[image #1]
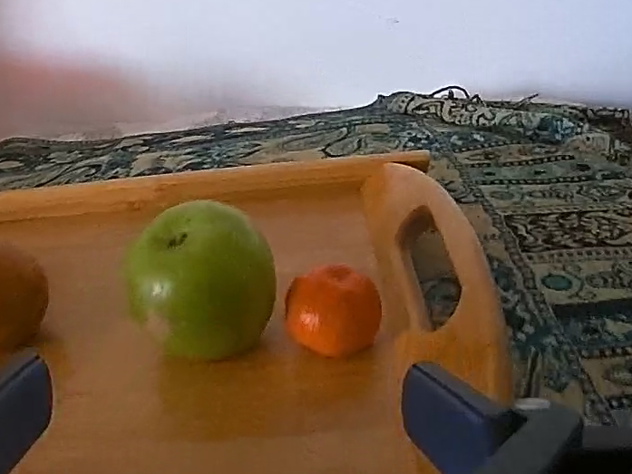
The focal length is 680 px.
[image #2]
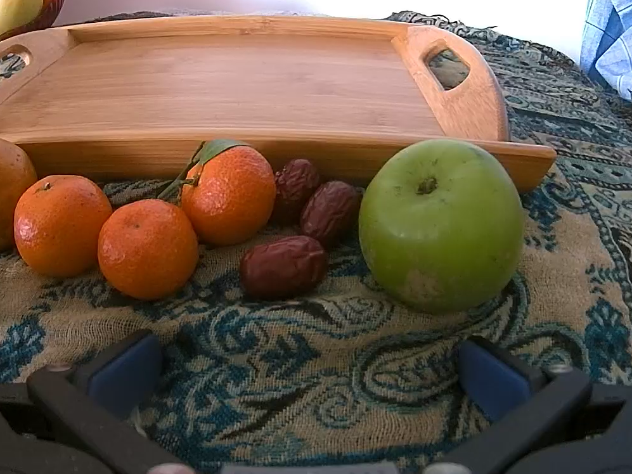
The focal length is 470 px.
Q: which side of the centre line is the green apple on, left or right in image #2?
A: Right.
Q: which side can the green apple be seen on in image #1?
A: Left.
